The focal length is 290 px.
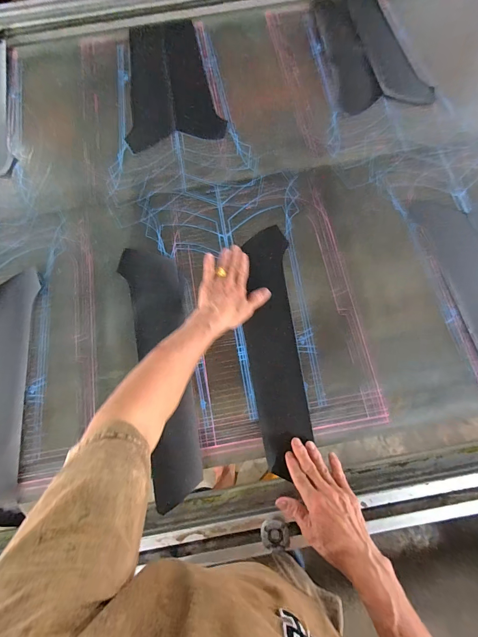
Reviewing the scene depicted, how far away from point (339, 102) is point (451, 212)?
35.5cm

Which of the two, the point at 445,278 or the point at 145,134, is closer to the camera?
the point at 445,278

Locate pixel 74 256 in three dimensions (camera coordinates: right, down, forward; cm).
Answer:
(-33.1, -12.5, 59.1)

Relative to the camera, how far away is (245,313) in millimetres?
533

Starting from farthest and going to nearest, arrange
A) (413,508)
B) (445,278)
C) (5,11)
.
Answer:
(5,11) > (445,278) > (413,508)

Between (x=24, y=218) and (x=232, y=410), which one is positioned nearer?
(x=232, y=410)

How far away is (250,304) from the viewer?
54.1 cm

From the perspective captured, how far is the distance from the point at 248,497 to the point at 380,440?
2.926 ft

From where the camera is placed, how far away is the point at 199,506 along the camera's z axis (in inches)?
18.48

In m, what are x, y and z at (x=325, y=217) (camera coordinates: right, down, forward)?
(0.179, -0.209, 0.607)

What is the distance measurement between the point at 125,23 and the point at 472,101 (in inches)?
34.93

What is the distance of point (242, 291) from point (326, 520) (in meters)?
0.37

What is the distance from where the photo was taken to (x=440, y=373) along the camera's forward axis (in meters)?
0.51

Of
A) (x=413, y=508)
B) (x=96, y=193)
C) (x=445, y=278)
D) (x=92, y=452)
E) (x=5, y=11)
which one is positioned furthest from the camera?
(x=5, y=11)

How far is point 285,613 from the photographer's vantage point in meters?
0.28

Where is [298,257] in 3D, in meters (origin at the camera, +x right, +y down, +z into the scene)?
(0.118, -0.123, 0.587)

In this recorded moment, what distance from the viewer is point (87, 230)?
1.974ft

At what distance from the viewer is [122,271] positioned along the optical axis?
57.6 centimetres

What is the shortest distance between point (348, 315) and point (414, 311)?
119 mm

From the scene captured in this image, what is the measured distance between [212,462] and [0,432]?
374 millimetres

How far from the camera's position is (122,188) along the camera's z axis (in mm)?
631

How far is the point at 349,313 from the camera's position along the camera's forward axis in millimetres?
550

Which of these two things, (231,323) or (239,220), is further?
(239,220)
